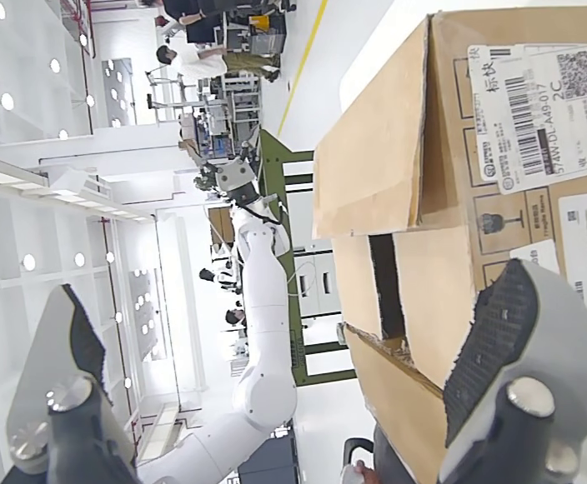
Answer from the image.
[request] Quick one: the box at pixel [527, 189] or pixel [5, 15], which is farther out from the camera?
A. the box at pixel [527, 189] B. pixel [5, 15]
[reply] B.
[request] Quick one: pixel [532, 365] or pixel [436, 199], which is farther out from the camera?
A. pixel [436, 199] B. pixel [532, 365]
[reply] A.
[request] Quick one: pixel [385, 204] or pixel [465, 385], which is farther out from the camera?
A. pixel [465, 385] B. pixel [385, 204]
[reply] B.
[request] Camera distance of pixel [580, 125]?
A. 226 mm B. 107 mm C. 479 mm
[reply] A.
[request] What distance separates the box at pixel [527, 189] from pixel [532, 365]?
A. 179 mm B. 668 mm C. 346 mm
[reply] A.
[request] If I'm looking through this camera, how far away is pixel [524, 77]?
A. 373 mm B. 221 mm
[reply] B.
